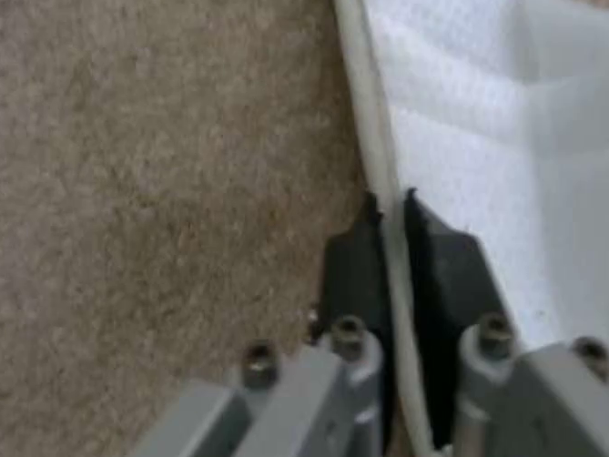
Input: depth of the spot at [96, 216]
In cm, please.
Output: Approx. 12.0 centimeters.
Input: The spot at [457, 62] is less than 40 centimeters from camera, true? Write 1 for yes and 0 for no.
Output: 1
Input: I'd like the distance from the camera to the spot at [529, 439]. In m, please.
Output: Approx. 0.074 meters.
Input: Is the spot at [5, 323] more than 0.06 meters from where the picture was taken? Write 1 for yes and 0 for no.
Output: 1
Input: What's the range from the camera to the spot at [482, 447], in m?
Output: Approx. 0.087 meters.
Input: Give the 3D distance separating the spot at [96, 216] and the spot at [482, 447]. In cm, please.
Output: Approx. 10.2 centimeters.
